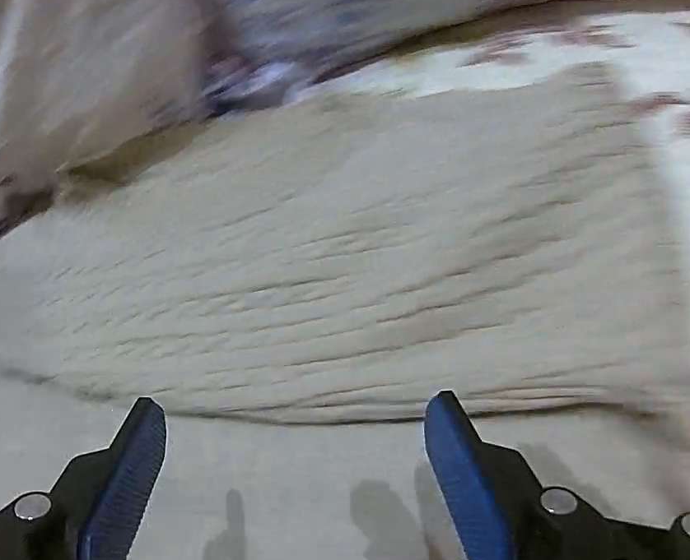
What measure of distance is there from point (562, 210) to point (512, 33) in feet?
0.454

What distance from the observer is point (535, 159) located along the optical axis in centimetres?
21.4

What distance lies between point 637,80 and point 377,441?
0.736ft

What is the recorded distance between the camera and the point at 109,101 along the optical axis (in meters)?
0.290

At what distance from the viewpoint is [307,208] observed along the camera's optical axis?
0.249 m

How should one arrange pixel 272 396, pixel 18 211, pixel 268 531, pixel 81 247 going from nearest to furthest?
pixel 268 531
pixel 272 396
pixel 81 247
pixel 18 211

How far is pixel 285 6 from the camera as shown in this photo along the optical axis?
0.875 feet

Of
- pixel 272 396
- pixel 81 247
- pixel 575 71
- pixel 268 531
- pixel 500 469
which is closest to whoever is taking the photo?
pixel 500 469

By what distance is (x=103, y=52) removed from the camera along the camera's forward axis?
27.0 centimetres

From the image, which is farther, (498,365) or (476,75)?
(476,75)

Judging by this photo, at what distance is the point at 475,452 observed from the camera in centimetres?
9.4

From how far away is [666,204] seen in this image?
0.623 ft

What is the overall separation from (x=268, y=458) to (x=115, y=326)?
12.5 cm

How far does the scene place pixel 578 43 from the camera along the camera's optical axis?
0.812 ft

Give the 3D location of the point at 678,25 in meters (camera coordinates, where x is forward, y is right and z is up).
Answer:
(0.230, 0.206, 0.152)

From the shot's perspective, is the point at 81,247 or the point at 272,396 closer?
the point at 272,396

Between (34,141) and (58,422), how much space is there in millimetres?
197

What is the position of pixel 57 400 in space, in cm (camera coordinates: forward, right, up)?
(24.3, -15.8, -6.7)

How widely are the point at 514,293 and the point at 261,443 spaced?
11.4cm

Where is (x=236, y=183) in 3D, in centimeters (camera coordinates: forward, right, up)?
(27.9, -6.1, 5.5)

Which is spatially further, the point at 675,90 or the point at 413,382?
the point at 675,90

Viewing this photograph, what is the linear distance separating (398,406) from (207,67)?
0.816 ft

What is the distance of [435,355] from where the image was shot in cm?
18.5
